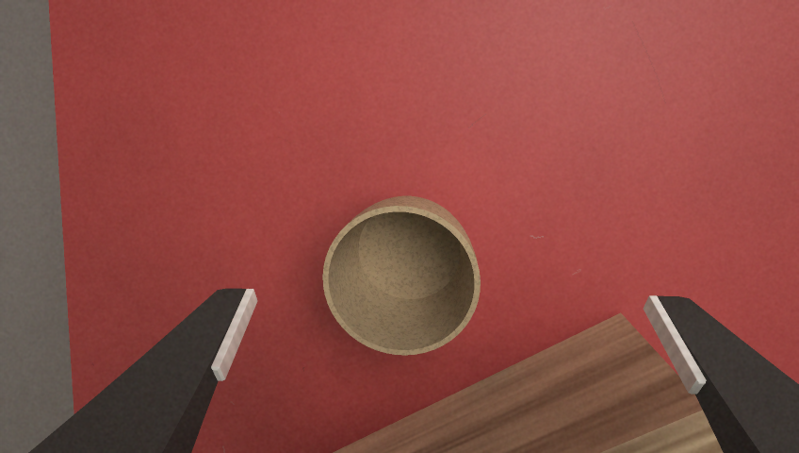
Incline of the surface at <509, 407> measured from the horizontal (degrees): 90
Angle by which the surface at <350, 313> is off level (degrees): 89
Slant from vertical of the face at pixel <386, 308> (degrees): 8
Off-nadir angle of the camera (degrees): 15
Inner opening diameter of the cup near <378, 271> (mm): 47
